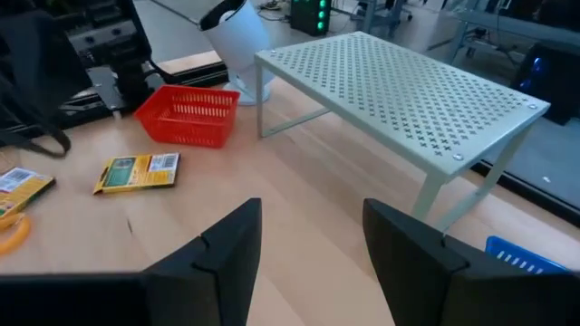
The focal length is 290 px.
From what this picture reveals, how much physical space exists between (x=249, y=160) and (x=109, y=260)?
0.235 meters

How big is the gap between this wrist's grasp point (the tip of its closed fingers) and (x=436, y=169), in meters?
0.191

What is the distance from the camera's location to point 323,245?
0.368 meters

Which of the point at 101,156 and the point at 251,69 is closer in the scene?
the point at 101,156

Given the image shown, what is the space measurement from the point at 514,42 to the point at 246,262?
3686 mm

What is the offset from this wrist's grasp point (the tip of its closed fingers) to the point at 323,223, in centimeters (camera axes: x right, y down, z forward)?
(3.7, 6.4, 28.6)

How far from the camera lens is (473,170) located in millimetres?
490

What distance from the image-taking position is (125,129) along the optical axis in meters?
0.535

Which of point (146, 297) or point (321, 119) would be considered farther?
point (321, 119)

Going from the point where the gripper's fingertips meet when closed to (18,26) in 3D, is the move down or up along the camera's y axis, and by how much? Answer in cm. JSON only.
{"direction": "up", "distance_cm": 10.5}

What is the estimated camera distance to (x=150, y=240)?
0.362 metres

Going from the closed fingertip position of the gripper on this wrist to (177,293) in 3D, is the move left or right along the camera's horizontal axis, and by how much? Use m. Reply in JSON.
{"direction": "left", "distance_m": 0.026}

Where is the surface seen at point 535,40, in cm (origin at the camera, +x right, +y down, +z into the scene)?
(196.0, -96.6, 232.0)

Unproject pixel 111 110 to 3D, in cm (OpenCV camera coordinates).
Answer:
(-33.4, -9.7, 54.8)

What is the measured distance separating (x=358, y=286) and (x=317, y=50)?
13.56 inches

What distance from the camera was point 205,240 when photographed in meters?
0.071

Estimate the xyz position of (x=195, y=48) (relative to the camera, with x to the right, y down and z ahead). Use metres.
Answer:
(-0.915, -1.109, 2.866)

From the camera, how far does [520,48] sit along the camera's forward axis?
2777 mm

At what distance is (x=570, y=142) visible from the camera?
209.3 centimetres

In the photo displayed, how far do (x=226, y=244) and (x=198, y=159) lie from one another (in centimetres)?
43.1

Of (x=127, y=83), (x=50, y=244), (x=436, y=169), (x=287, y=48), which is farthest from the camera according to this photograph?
(x=127, y=83)

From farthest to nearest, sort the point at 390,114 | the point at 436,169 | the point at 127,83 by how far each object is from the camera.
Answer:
the point at 127,83 → the point at 390,114 → the point at 436,169

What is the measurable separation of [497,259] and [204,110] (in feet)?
1.823

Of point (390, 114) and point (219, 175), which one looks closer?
point (390, 114)

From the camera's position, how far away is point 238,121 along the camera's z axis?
0.570 m

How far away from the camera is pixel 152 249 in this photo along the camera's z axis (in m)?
0.352

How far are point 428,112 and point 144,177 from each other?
0.390 meters
